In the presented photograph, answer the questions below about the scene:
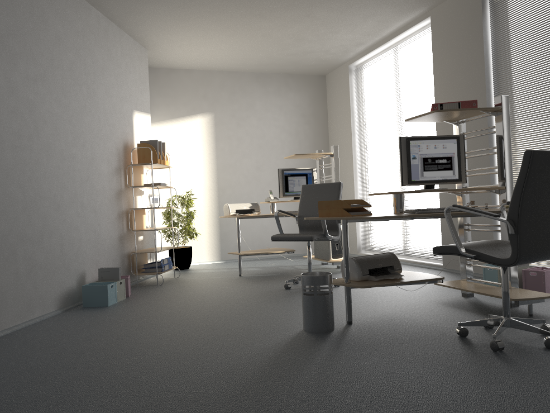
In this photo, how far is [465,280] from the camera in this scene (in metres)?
4.10

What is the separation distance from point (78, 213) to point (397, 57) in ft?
14.5

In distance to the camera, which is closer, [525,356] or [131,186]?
[525,356]

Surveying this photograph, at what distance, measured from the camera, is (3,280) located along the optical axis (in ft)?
11.8

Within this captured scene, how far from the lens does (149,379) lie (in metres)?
2.44

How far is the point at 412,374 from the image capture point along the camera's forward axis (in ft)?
7.73

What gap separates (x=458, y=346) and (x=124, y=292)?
10.5 ft

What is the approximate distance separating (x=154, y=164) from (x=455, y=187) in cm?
336

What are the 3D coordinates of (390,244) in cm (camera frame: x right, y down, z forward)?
(159, 52, 685)

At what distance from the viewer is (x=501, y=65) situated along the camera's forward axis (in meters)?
4.83

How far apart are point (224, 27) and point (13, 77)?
279 cm

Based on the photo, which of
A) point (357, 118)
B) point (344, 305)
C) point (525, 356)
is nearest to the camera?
point (525, 356)

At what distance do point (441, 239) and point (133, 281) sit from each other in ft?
11.8

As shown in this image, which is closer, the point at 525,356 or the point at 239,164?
the point at 525,356

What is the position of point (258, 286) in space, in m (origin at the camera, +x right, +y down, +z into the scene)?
(-0.18, 0.83, 5.18)

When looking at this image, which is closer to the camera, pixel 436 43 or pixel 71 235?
pixel 71 235

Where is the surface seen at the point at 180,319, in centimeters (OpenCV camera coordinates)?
(-72, 86, 377)

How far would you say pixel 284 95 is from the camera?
26.5ft

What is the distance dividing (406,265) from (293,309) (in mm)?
2841

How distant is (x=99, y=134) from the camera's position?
202 inches

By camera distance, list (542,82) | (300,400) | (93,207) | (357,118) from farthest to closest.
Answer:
1. (357,118)
2. (93,207)
3. (542,82)
4. (300,400)

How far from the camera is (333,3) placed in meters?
5.36

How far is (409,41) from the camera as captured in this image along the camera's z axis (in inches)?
246
